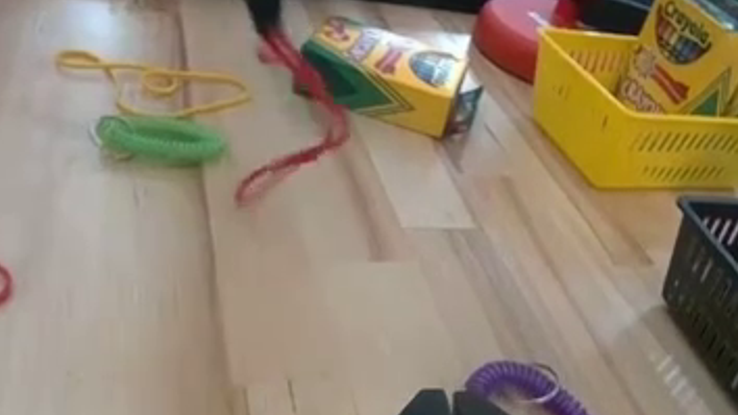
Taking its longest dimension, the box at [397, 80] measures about one hundred thirteen millimetres.
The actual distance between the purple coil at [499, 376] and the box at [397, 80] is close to two hundred twelve millimetres.
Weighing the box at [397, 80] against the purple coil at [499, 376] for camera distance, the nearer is the purple coil.
